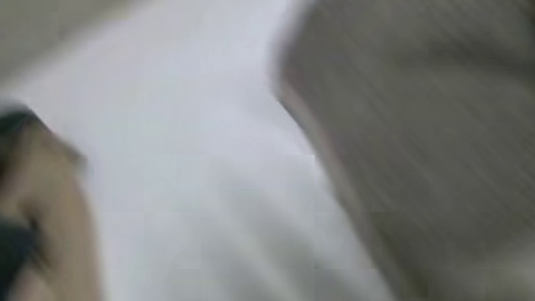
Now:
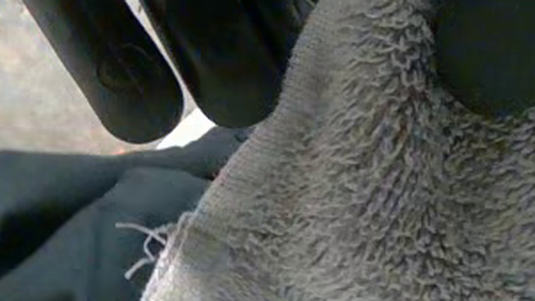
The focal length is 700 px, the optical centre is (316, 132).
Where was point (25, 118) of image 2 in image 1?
out of view
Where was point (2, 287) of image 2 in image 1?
out of view
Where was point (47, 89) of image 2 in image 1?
out of view
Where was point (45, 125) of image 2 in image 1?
out of view
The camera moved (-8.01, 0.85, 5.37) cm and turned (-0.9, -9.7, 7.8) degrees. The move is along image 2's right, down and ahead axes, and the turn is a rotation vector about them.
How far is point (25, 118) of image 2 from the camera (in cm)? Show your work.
Match in image 1: out of view, so can't triangulate
Depth ~ 58.5 cm
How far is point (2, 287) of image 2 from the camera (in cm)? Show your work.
Match in image 1: out of view, so can't triangulate
Depth ~ 22.3 cm
